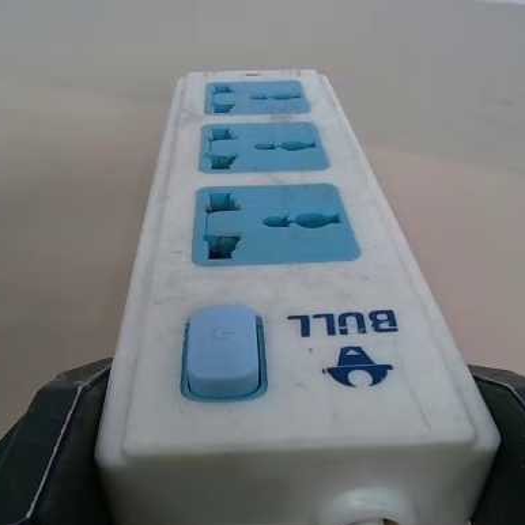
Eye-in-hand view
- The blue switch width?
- 11 mm
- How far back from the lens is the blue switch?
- 74 mm
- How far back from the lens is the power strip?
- 74 mm
